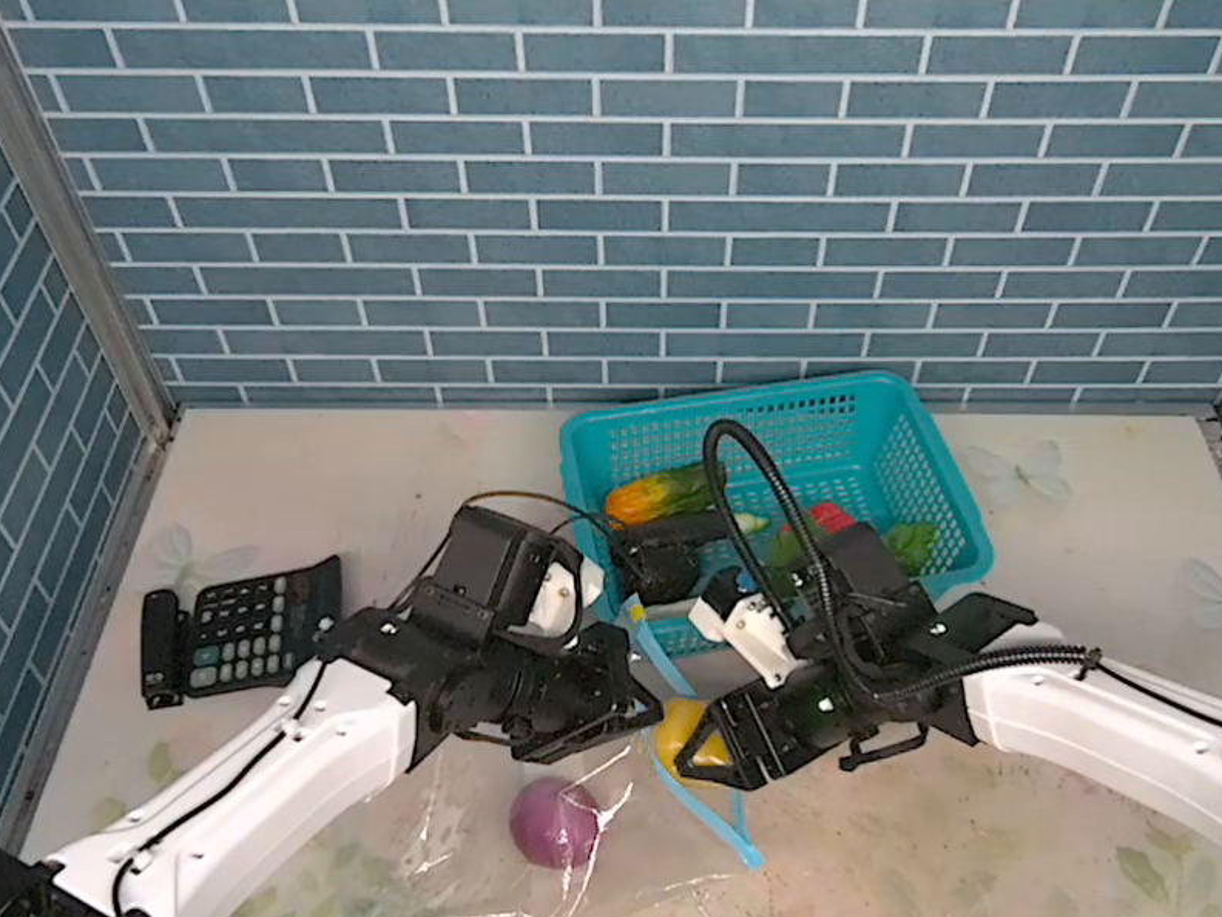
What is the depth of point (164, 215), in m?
1.078
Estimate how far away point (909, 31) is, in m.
0.947
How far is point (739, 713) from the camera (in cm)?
76.9
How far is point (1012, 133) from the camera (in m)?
1.011
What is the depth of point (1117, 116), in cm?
100.2
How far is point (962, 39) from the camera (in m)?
0.950
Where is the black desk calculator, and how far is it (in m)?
(224, 613), 1.048 m
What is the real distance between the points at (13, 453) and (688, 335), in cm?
64.5
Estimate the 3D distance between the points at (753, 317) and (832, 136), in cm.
21.7
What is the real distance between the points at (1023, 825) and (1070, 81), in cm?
63.1
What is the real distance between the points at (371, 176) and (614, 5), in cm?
28.0
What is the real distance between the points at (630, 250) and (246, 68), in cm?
37.3
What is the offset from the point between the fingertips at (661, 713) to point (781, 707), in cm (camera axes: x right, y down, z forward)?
8.2, -1.2, -4.7
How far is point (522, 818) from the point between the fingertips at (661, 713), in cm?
14.8
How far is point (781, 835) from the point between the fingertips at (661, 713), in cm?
18.8
